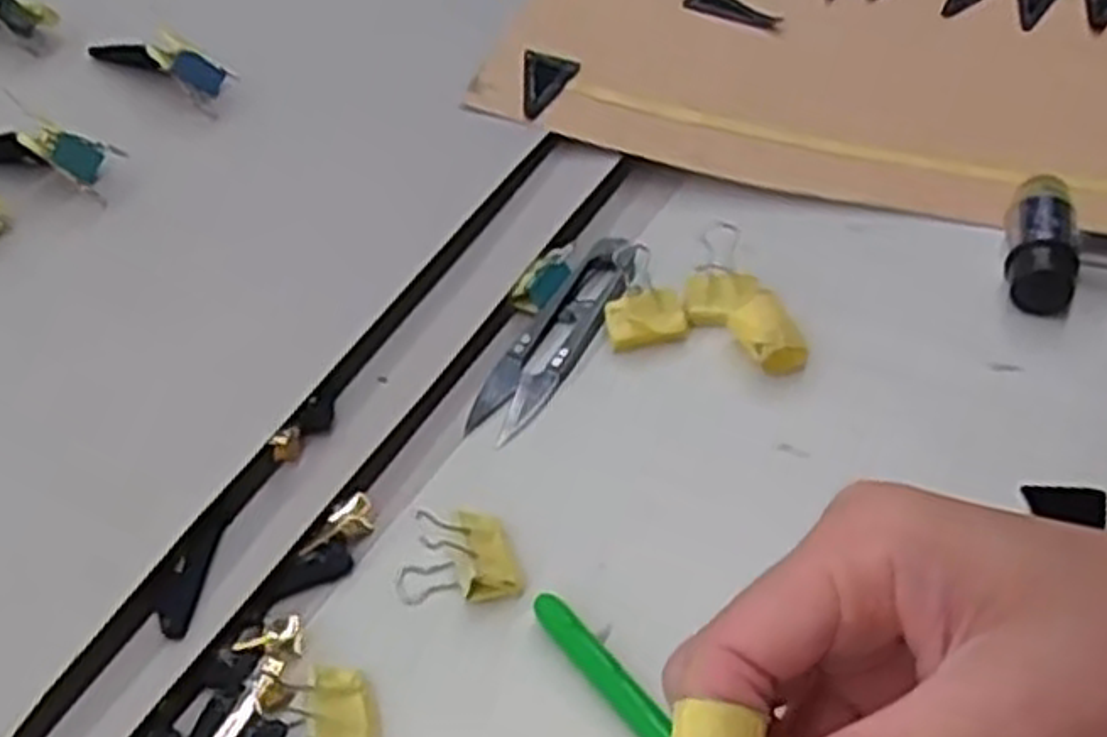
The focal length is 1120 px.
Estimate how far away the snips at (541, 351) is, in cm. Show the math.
Opposite edges: (604, 238), (470, 434)
Real size ≈ 8.4 cm
Apparent size = √((604 - 470)² + (434 - 238)²) = 237 px
Distance from the camera = focal length × real size / apparent size = 1120 × 8.4 / 237 = 39.7 cm
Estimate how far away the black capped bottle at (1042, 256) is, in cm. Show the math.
Opposite edges: (1042, 175), (1042, 319)
Real size ≈ 5.3 cm
Apparent size = 319 - 175 = 144 px
Distance from the camera = focal length × real size / apparent size = 1120 × 5.3 / 144 = 41.2 cm
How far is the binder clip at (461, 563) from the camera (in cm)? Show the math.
Opposite edges: (398, 574), (525, 574)
Real size ≈ 3.7 cm
Apparent size = 525 - 398 = 127 px
Distance from the camera = focal length × real size / apparent size = 1120 × 3.7 / 127 = 32.6 cm
